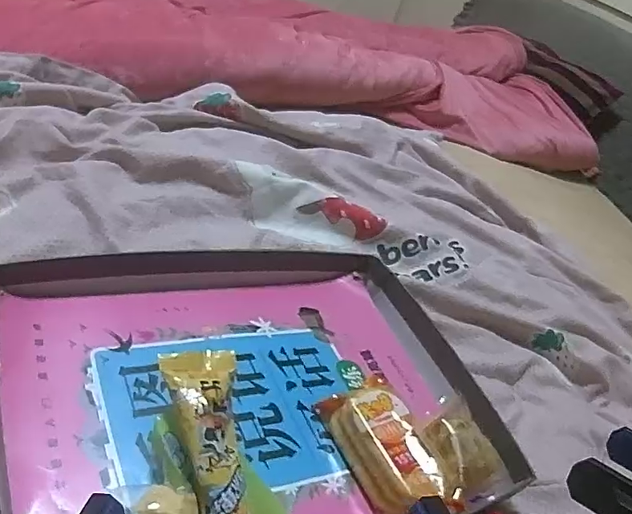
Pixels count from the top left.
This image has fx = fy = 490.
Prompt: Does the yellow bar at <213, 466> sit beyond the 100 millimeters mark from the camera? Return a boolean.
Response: true

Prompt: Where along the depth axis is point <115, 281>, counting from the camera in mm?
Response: Its depth is about 316 millimeters.

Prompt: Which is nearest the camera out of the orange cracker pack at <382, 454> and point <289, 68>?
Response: The orange cracker pack at <382, 454>, by the look of it.

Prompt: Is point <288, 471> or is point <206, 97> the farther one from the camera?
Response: It's point <206, 97>.

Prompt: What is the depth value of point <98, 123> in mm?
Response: 501 millimeters or so.

